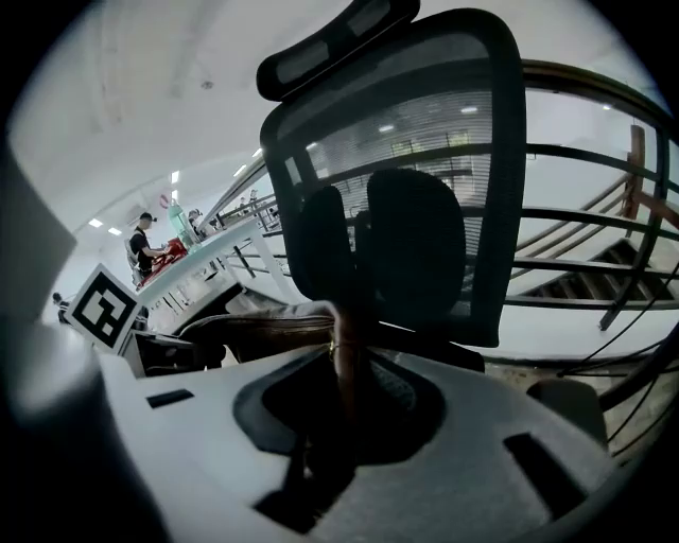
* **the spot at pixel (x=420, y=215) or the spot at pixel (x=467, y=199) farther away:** The spot at pixel (x=420, y=215)
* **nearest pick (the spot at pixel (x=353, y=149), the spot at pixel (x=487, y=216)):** The spot at pixel (x=487, y=216)
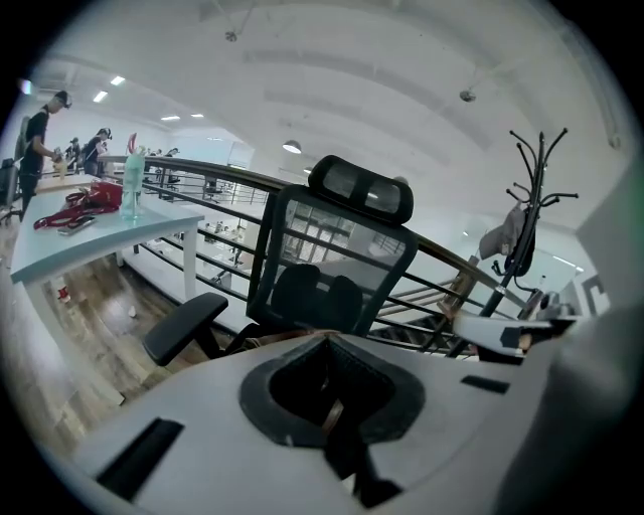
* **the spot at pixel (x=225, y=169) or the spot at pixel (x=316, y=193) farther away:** The spot at pixel (x=225, y=169)
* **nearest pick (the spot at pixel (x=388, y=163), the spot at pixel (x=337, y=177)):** The spot at pixel (x=337, y=177)
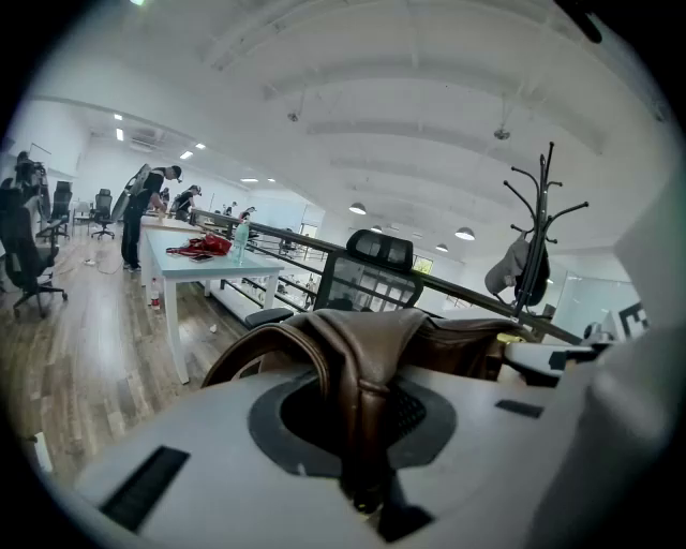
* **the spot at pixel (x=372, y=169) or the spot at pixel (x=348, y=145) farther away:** The spot at pixel (x=372, y=169)
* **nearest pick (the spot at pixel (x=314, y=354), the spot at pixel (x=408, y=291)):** The spot at pixel (x=314, y=354)
